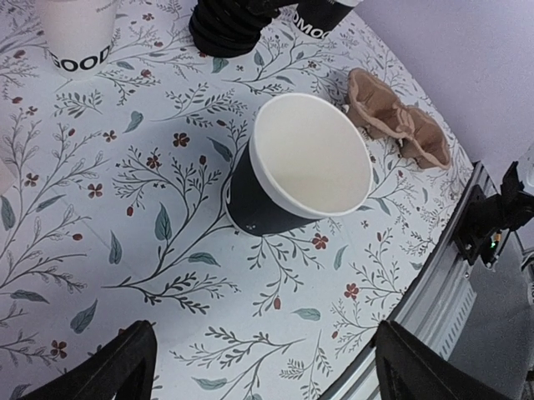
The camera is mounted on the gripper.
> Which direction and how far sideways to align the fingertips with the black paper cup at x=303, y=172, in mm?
Right by 31mm
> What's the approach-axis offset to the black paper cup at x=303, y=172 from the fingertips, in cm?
15.5cm
